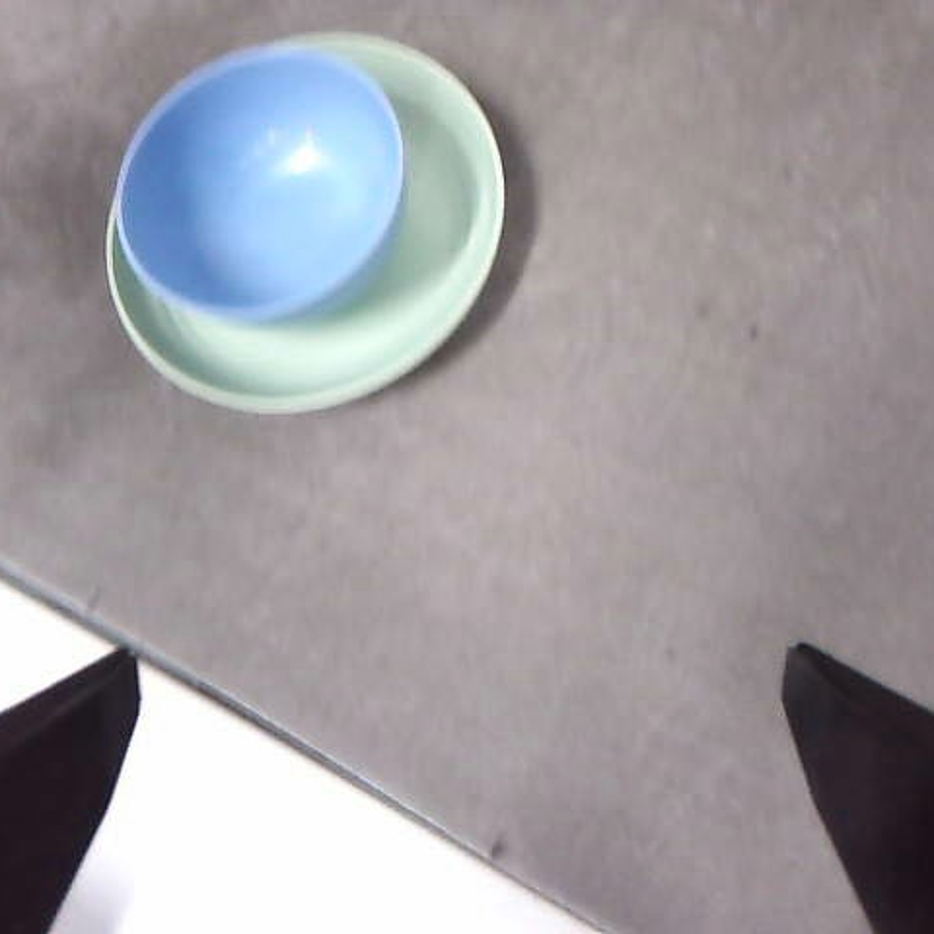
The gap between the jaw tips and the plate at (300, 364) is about 319 millimetres.
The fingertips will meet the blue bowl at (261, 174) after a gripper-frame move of 99 millimetres left, 49 millimetres up and 354 millimetres forward.
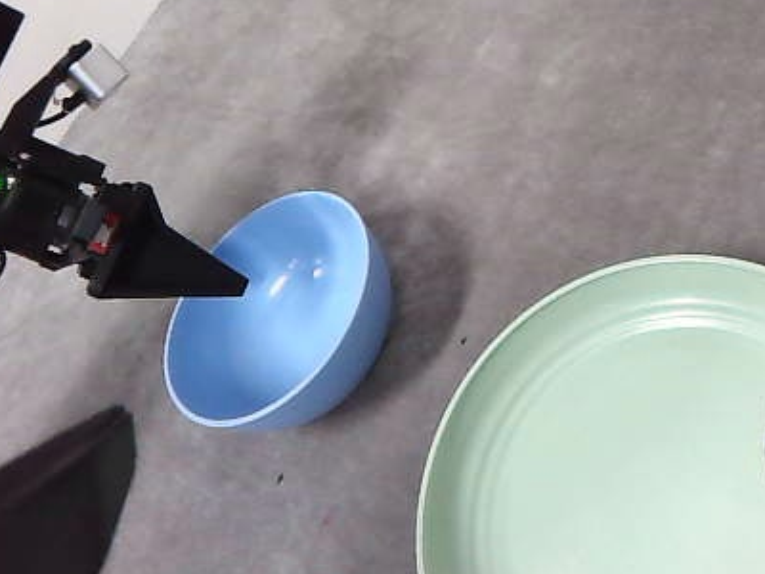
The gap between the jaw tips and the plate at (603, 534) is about 245 millimetres.
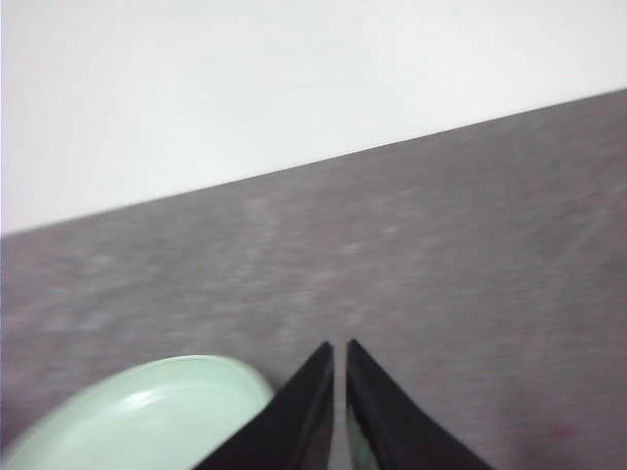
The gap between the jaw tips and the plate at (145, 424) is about 258 millimetres.
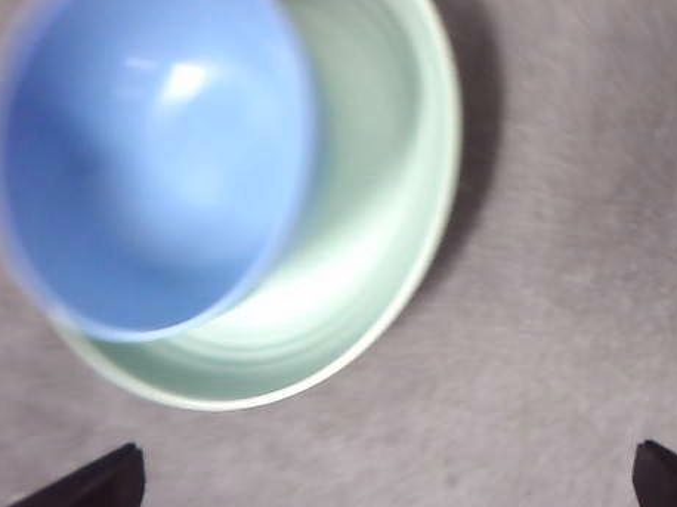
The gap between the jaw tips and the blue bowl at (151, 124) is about 226 millimetres.
